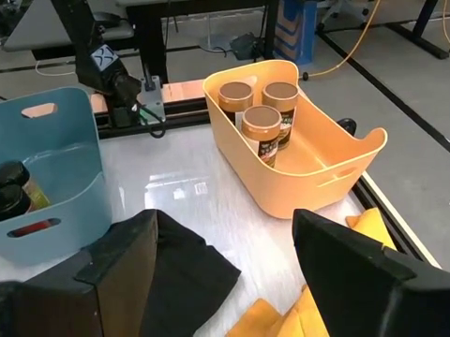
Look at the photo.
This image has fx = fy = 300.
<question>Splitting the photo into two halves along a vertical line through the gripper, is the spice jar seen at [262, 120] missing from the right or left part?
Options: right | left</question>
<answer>left</answer>
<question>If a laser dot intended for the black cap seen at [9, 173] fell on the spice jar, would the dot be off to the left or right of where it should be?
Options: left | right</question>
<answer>right</answer>
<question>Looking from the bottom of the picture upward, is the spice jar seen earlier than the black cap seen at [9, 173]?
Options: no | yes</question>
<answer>no</answer>
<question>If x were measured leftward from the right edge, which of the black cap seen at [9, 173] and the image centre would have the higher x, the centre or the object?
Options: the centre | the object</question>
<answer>the object</answer>
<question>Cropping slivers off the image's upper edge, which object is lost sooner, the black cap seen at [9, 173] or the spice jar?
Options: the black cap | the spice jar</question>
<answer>the spice jar</answer>
